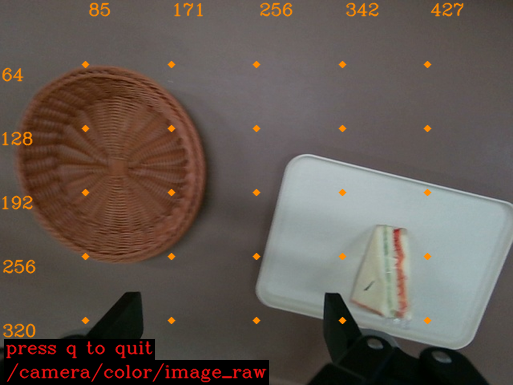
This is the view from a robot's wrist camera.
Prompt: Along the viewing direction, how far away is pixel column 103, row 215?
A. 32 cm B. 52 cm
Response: B

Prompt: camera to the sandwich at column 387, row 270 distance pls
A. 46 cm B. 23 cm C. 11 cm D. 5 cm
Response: A

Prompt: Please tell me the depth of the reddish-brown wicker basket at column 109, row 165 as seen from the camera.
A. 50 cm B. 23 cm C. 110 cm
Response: A

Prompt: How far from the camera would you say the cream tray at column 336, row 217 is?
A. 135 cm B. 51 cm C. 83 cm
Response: B

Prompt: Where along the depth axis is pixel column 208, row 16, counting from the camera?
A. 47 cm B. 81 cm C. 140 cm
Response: A

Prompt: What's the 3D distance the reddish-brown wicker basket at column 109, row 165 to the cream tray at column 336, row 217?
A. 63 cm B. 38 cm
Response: B

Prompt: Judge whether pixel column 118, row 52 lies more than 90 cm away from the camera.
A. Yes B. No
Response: B

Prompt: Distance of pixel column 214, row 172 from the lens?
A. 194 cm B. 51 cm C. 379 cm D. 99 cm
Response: B

